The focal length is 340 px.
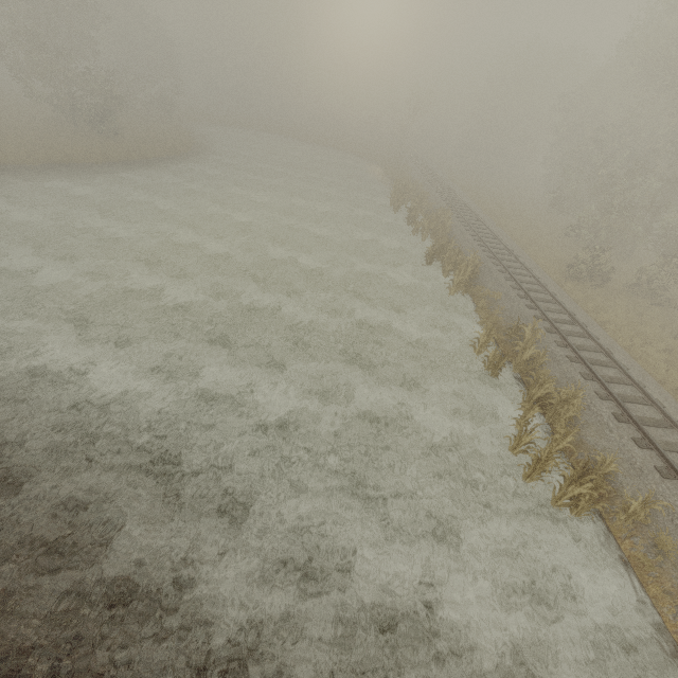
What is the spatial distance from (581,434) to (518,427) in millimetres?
2622

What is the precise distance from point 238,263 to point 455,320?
37.4ft

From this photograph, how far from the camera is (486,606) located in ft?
23.7

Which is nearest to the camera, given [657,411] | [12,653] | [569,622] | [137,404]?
[12,653]

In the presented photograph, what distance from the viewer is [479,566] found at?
7.84 meters

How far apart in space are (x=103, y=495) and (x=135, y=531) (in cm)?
123

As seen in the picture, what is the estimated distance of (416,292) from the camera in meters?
18.2

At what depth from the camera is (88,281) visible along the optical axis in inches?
564

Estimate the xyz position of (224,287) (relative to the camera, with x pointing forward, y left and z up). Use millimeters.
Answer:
(15680, 5316, 2376)

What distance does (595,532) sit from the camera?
8914mm

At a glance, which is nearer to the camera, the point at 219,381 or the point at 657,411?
the point at 219,381

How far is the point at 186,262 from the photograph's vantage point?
17016 mm

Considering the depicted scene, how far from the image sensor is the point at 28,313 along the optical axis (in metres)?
12.1

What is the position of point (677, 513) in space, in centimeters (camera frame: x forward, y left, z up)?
(877, -876, -451)

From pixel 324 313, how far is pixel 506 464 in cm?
911

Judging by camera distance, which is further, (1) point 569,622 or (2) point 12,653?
(1) point 569,622

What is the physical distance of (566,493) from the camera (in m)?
8.84

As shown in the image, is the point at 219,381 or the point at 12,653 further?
the point at 219,381

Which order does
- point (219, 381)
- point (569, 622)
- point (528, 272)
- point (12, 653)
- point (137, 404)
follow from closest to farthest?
point (12, 653) < point (569, 622) < point (137, 404) < point (219, 381) < point (528, 272)
